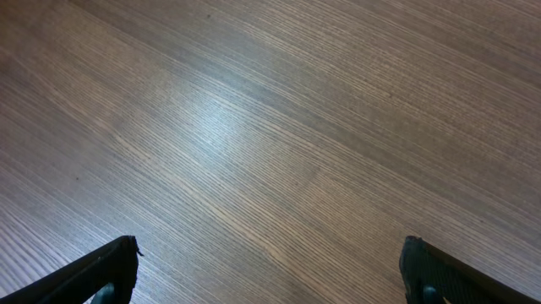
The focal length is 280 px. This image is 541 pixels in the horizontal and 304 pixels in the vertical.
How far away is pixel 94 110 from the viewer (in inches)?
11.92

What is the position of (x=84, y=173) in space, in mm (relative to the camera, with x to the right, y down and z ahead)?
(-202, 22, 293)

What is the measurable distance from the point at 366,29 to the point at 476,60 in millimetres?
115

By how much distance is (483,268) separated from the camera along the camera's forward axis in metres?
0.248

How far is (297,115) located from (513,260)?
0.786 feet

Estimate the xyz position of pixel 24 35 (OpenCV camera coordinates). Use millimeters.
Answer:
(-294, -140, 324)

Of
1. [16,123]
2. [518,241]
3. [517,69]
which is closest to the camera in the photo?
[518,241]

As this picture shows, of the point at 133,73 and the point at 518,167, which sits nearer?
the point at 518,167

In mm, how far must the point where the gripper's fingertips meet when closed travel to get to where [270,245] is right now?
181

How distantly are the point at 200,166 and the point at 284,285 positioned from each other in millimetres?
143

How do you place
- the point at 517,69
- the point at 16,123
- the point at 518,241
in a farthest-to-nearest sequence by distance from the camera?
1. the point at 16,123
2. the point at 517,69
3. the point at 518,241

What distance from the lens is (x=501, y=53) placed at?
275mm

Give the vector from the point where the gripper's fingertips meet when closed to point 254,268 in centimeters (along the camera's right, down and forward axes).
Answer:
(-1.6, 7.8, 17.0)

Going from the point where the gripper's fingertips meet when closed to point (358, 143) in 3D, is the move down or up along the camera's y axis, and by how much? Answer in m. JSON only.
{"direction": "up", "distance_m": 0.043}

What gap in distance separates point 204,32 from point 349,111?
0.596 ft

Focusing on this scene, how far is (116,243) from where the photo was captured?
3.31 inches

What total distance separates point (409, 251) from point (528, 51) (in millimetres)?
311

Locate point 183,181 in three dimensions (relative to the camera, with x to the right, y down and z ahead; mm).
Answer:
(-91, 29, 283)

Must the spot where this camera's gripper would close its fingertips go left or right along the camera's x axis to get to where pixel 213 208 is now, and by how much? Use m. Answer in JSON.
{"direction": "left", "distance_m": 0.058}

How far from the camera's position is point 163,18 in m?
0.313

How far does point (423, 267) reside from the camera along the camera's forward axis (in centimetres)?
8.1

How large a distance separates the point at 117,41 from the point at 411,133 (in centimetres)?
33.7

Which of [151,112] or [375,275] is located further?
[151,112]

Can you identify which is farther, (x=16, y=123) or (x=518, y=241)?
(x=16, y=123)

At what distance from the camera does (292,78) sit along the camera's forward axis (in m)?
0.290

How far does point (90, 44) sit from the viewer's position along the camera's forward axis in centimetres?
31.6

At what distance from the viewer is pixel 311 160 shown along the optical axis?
0.276m
